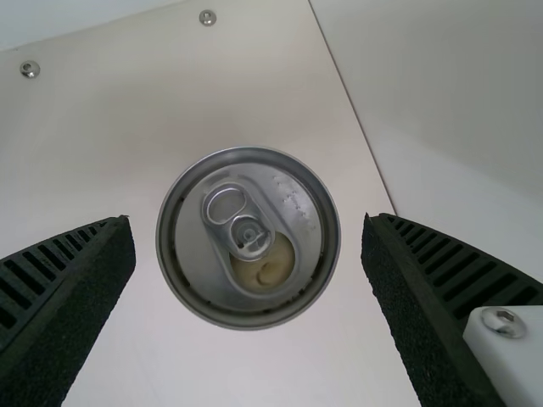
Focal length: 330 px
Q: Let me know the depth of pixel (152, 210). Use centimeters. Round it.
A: About 24 cm from the camera.
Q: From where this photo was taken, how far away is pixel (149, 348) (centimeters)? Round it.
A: It's about 23 cm away.
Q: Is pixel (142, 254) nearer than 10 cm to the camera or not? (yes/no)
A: No.
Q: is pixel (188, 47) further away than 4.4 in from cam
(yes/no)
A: Yes.
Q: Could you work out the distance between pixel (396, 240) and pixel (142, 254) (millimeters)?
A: approx 190 mm
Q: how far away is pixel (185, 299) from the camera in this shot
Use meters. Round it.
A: Close to 0.23 m.
